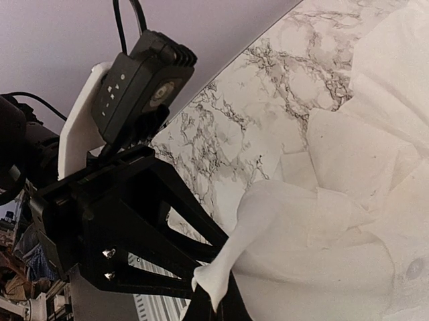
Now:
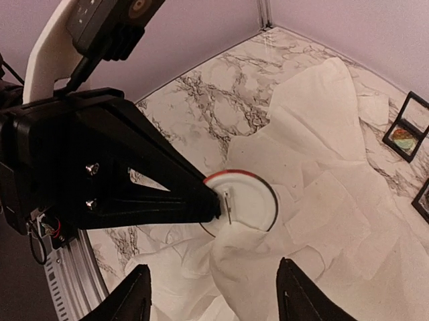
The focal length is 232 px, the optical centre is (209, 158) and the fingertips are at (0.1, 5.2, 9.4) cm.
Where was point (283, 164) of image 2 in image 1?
[373, 154]
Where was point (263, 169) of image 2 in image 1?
[347, 162]
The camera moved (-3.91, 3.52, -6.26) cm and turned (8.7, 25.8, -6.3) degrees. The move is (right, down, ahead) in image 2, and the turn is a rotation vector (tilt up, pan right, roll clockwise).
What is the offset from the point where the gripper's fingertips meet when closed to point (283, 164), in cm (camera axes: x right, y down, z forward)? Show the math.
Match in image 1: (373, 154)
Lens distortion: too large to triangulate
Depth ~ 31.7 cm
Right of the camera ~ 10.6 cm
Down from the camera ~ 0.8 cm
Offset = (right, down, depth) - fingertips = (10.6, 0.8, 31.7) - (0.1, 5.2, 9.4) = (10.5, -4.4, 22.3) cm
Would closing now pinch that exact spot? no
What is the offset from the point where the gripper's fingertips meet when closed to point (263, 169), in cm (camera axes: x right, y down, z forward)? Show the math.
Match in image 1: (347, 162)
Lens distortion: too large to triangulate
Depth ~ 32.5 cm
Right of the camera ~ 7.8 cm
Down from the camera ~ 1.6 cm
Offset = (right, down, depth) - fingertips = (7.8, 1.6, 32.5) - (0.1, 5.2, 9.4) = (7.7, -3.6, 23.1) cm
Would closing now pinch that exact spot? no
